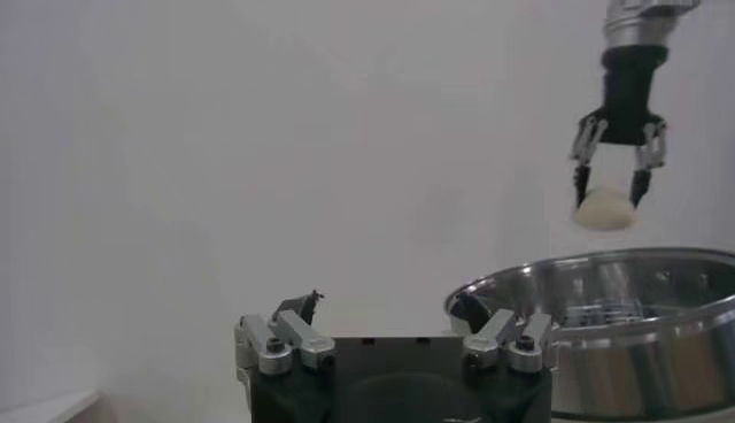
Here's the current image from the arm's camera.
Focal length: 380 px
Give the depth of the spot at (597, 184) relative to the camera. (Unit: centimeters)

It's roughly 69.6 cm from the lens.

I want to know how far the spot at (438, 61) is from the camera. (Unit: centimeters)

Approximately 67.0 cm.

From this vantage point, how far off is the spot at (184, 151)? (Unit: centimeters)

I'd say 64.8 cm.

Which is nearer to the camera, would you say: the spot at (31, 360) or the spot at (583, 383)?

The spot at (583, 383) is closer.

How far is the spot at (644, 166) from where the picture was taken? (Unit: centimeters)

That's 43.8 cm.

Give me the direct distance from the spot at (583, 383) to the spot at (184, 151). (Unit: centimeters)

Roughly 64.8 cm.

